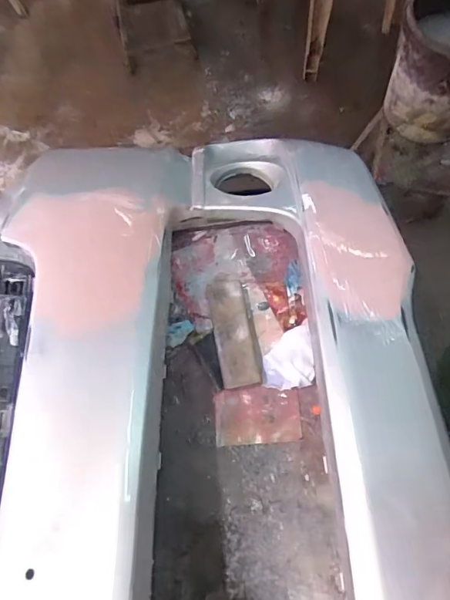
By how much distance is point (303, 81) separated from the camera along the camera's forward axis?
1621 mm

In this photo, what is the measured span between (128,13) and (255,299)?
5.669ft

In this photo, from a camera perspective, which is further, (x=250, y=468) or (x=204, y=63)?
(x=204, y=63)

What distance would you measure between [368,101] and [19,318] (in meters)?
1.361

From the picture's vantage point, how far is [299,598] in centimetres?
48.2

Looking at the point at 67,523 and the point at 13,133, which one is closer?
the point at 67,523

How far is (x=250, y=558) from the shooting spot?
0.498 metres

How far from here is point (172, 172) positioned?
2.444 feet

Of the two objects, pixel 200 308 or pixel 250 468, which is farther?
pixel 200 308

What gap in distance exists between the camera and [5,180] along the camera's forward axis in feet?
5.088

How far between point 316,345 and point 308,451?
0.128 meters

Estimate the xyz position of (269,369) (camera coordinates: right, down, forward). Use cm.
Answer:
(5.6, 8.7, 56.3)

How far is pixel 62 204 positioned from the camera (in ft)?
1.942

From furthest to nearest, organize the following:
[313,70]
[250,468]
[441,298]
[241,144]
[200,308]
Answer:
[313,70] → [441,298] → [241,144] → [200,308] → [250,468]

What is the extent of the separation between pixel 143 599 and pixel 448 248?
1289 millimetres

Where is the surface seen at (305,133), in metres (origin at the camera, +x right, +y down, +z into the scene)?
(0.291, -0.600, 1.608)

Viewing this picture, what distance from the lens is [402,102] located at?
0.950m

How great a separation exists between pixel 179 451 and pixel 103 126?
4.539ft

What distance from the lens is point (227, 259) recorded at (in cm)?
62.4

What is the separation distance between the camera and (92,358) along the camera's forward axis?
476 millimetres

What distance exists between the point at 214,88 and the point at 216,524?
63.78 inches

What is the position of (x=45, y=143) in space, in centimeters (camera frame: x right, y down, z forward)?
(-66.6, -58.0, 164.7)

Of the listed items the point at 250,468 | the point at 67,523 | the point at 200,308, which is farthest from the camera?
the point at 200,308
